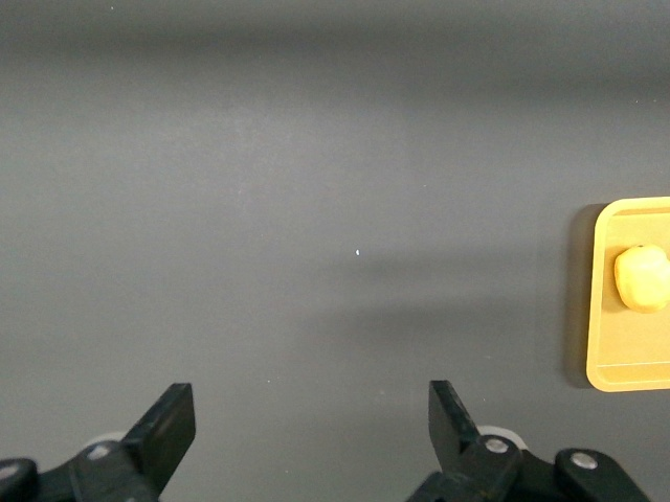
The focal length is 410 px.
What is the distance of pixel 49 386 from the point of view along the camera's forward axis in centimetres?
55.8

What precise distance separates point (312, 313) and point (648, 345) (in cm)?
47.5

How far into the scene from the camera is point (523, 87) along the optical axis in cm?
50.6

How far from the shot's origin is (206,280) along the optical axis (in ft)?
1.766

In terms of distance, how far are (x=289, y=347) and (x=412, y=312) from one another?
176 millimetres

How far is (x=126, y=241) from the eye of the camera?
20.72 inches

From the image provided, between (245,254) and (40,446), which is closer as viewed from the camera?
(245,254)

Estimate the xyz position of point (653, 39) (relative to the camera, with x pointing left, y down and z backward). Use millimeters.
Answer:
(-391, -268, -500)

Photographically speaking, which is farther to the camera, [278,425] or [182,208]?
[278,425]

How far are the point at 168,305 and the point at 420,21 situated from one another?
19.09 inches

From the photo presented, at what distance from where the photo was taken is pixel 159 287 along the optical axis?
538 mm

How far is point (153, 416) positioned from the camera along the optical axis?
125 mm

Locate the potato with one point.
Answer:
(641, 278)

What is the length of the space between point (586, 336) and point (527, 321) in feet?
0.297

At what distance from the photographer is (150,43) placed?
19.13 inches

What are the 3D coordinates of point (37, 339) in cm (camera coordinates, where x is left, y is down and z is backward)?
(40.9, 11.4, -54.6)

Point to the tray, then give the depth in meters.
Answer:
[612, 370], 0.565 meters

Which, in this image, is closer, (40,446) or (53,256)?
(53,256)

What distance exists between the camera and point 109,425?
57.1cm
